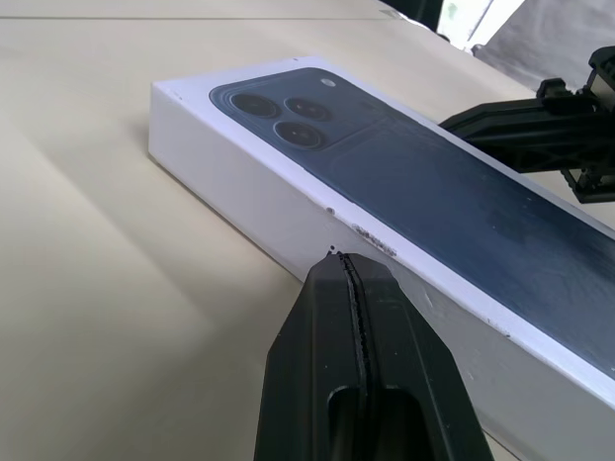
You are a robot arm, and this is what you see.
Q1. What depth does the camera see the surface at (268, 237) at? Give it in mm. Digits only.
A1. 118

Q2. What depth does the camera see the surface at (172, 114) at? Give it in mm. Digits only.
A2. 119

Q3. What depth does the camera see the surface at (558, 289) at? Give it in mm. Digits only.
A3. 106

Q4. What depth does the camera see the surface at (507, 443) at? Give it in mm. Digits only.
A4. 99

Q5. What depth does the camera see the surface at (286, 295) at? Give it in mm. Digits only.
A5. 114

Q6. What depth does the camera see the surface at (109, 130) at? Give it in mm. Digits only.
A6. 143

